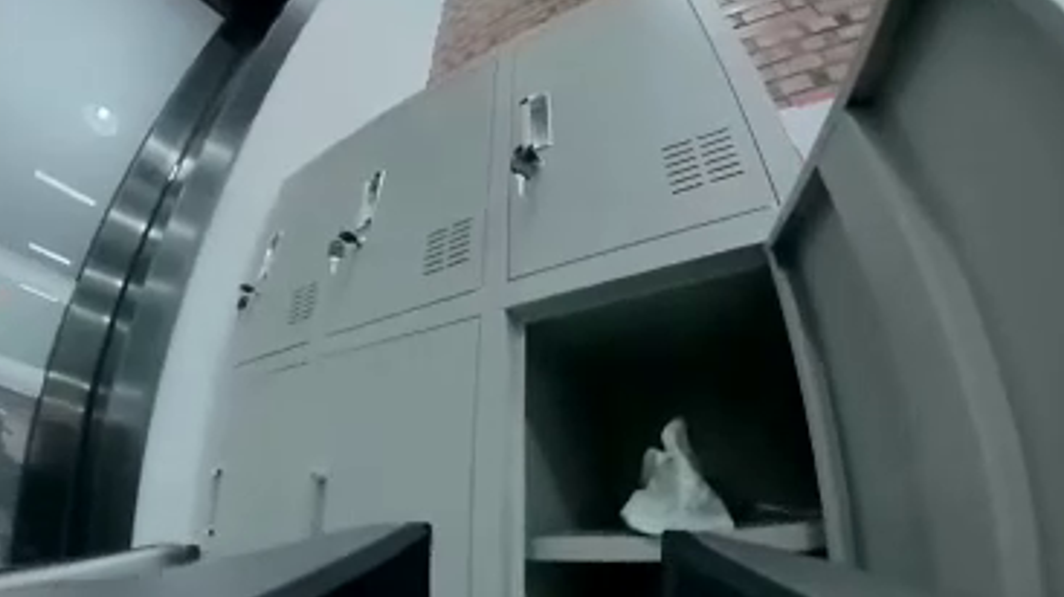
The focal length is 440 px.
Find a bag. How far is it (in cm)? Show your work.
Location: (674, 488)
Edge pixels: (620, 514), (701, 474)
Apparent size = √((701 - 620)² + (514 - 474)²) = 90 px
Physical size ≈ 7.3 cm
Depth = focal length × physical size / apparent size = 440 × 7.3 / 90 = 35.7 cm
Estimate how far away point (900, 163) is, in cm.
16.5
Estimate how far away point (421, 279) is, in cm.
48.8
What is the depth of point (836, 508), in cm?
22.8
